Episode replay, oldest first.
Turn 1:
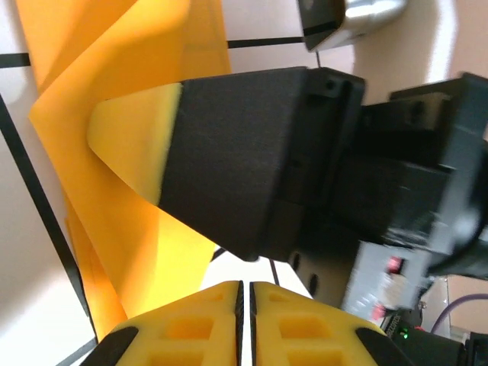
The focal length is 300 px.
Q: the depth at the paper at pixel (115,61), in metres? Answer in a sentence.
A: In this image, the depth of the paper at pixel (115,61) is roughly 0.111 m.
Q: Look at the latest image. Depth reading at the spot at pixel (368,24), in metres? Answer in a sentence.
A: The camera sees the spot at pixel (368,24) at a depth of 0.106 m.
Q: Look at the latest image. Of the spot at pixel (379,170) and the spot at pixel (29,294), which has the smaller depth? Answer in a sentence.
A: Of the two, the spot at pixel (379,170) and the spot at pixel (29,294), the one nearest the camera is the spot at pixel (379,170).
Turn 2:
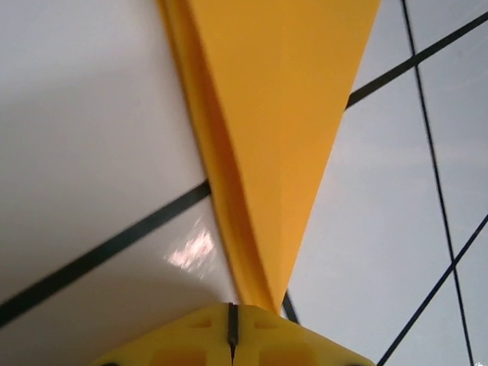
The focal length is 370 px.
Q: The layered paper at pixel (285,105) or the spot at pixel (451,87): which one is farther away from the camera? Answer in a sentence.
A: Of the two, the layered paper at pixel (285,105) and the spot at pixel (451,87), the farther is the spot at pixel (451,87).
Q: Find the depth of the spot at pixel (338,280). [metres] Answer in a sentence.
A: The camera sees the spot at pixel (338,280) at a depth of 0.125 m.
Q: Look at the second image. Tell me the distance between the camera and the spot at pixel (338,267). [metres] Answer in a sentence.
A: The z-distance from the camera to the spot at pixel (338,267) is 0.125 m.
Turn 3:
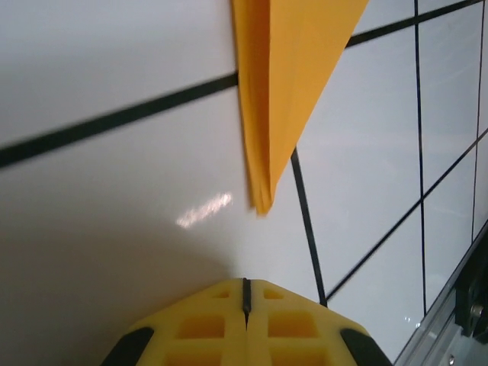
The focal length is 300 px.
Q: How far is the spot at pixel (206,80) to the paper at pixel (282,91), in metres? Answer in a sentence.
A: The spot at pixel (206,80) and the paper at pixel (282,91) are 0.028 m apart.
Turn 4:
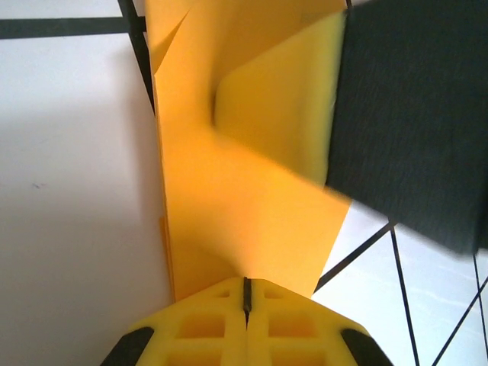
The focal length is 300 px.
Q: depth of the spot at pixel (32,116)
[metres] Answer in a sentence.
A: The spot at pixel (32,116) appears at a camera distance of 0.065 m.
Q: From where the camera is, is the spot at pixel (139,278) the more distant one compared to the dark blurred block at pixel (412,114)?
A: Yes.
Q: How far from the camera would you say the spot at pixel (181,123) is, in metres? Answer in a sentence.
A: The spot at pixel (181,123) lies at roughly 0.083 m from the camera.
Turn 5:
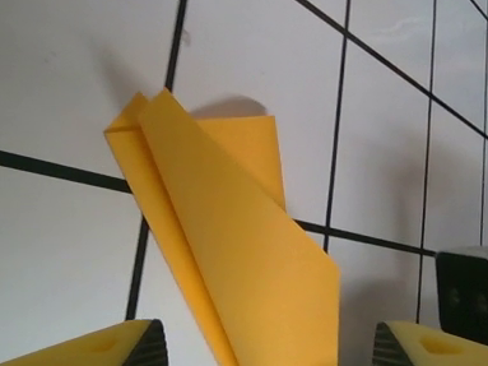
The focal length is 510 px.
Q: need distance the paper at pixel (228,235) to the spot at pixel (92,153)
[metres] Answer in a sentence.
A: The direct distance between the paper at pixel (228,235) and the spot at pixel (92,153) works out to 0.054 m.
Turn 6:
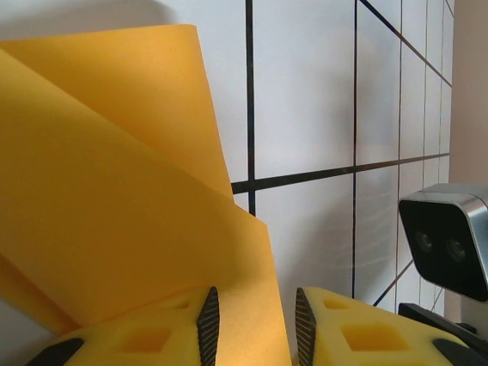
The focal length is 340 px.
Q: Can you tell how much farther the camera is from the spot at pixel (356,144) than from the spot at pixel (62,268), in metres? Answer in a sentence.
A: With the spot at pixel (62,268) set to zero depth, the spot at pixel (356,144) sits at 0.132 m.
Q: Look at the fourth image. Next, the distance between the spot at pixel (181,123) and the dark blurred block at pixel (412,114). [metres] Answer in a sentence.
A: A string stretched from the spot at pixel (181,123) to the dark blurred block at pixel (412,114) would measure 0.056 m.
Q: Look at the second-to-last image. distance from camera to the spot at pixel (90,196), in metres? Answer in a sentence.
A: The spot at pixel (90,196) appears at a camera distance of 0.151 m.
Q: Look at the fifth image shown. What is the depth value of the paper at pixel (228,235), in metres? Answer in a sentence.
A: The paper at pixel (228,235) lies at roughly 0.177 m from the camera.
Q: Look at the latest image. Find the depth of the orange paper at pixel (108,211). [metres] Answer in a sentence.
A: The range from the camera to the orange paper at pixel (108,211) is 0.072 m.
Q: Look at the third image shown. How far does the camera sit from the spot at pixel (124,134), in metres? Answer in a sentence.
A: The spot at pixel (124,134) appears at a camera distance of 0.070 m.
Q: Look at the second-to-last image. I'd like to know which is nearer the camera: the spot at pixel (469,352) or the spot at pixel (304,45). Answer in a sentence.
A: Comparing the spot at pixel (469,352) with the spot at pixel (304,45), the nearer to the camera is the spot at pixel (469,352).
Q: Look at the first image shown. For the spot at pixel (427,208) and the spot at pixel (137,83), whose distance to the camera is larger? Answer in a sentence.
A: In terms of distance to the camera, between the spot at pixel (427,208) and the spot at pixel (137,83) the larger belongs to the spot at pixel (137,83).
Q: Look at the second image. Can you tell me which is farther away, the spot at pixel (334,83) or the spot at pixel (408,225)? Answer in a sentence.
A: From the camera's viewpoint, the farther of the spot at pixel (334,83) and the spot at pixel (408,225) is the spot at pixel (408,225).
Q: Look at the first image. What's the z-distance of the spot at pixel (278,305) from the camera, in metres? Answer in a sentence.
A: The spot at pixel (278,305) lies at roughly 0.073 m from the camera.
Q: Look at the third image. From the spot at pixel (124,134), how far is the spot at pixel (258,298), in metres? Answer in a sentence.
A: A string stretched from the spot at pixel (124,134) to the spot at pixel (258,298) would measure 0.052 m.
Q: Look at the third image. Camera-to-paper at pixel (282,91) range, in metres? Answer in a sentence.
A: The estimated depth of the paper at pixel (282,91) from the camera is 0.097 m.
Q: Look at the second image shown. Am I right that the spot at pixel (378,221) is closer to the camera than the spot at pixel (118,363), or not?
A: No.
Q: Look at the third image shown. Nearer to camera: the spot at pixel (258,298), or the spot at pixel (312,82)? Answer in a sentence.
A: Checking the spot at pixel (258,298) against the spot at pixel (312,82), the one with less depth is the spot at pixel (258,298).
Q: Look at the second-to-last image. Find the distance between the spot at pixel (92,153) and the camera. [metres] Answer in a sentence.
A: The spot at pixel (92,153) appears at a camera distance of 0.152 m.
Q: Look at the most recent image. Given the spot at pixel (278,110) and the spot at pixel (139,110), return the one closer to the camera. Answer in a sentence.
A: For the spot at pixel (278,110) versus the spot at pixel (139,110), closer to the camera is the spot at pixel (139,110).
